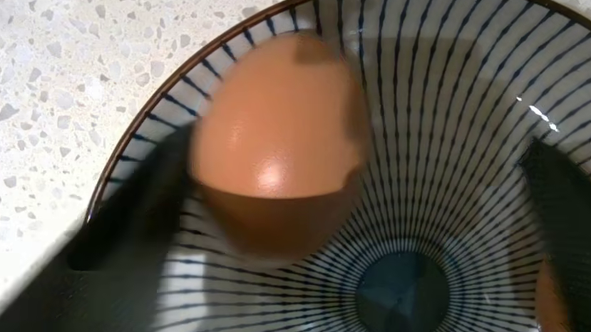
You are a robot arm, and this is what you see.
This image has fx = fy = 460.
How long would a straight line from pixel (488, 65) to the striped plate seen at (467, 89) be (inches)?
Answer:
0.4 inches
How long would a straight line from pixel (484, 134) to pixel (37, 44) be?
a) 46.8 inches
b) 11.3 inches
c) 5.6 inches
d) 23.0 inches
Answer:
c) 5.6 inches
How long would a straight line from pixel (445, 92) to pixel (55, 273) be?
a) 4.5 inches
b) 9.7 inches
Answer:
a) 4.5 inches
